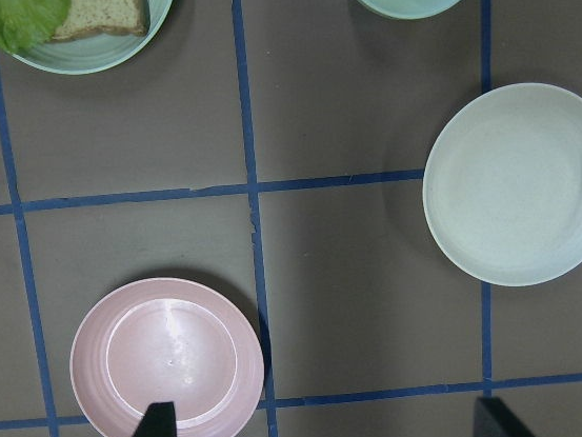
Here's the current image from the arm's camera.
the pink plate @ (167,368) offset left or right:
left 140 millimetres
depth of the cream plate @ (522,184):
504 millimetres
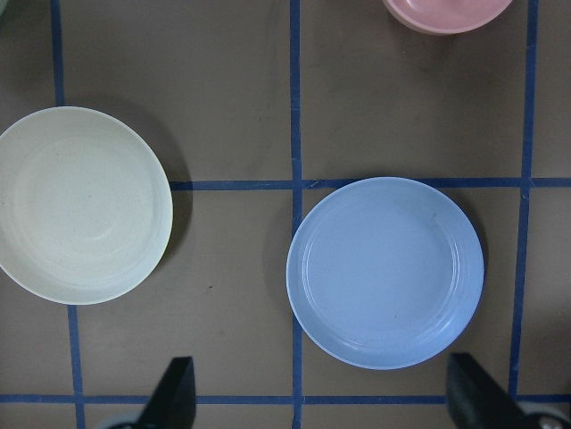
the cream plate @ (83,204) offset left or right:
left 230 millimetres
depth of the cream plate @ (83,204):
439 millimetres
